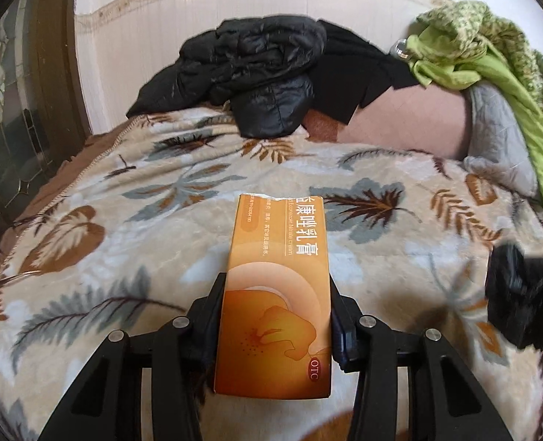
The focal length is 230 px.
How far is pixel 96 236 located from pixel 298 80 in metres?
0.452

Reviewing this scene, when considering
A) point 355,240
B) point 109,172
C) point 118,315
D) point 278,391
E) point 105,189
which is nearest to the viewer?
point 278,391

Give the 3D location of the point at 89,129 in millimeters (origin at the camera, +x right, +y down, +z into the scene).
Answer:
(-787, -390, 684)

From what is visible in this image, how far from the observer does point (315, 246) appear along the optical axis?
4.04 inches

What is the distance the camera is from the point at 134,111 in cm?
48.6

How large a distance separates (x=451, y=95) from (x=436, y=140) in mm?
157

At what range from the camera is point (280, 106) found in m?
0.403

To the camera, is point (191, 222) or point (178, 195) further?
point (178, 195)

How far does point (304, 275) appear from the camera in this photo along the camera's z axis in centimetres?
9.5

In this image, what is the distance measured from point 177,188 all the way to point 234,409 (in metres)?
0.275

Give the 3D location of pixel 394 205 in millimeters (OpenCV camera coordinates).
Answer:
(164, -20, 272)

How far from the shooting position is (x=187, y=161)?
33.8 cm

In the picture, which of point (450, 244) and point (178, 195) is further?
point (178, 195)

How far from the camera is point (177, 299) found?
0.163m

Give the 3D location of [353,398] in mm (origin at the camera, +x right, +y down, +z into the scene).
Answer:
(56, 123, 113)

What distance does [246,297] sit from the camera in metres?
0.091

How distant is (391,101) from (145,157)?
538 millimetres

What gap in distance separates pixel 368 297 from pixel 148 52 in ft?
3.170

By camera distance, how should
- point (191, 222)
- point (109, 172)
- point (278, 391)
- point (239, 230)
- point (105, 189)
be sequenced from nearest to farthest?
point (278, 391), point (239, 230), point (191, 222), point (105, 189), point (109, 172)

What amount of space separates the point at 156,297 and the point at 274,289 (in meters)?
0.120

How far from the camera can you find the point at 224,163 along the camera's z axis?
1.113ft

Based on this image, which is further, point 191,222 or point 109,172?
point 109,172

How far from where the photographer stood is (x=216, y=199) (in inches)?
9.24
